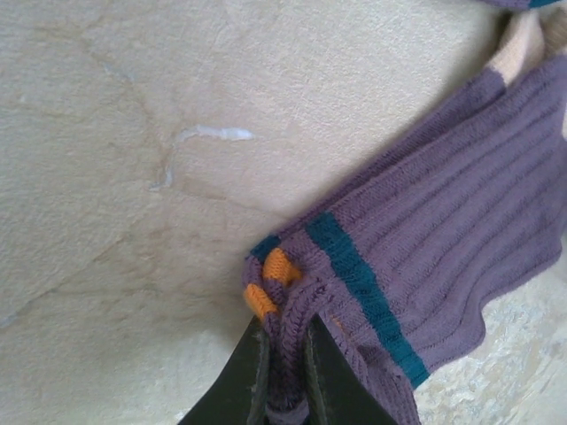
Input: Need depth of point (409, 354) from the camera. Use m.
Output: About 0.133 m
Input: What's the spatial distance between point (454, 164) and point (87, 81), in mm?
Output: About 114 mm
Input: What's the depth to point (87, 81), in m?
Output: About 0.074 m
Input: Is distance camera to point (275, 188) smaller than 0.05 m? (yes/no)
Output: No
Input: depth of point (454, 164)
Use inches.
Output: About 4.7 in
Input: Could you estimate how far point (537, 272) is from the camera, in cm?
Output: About 15.7 cm
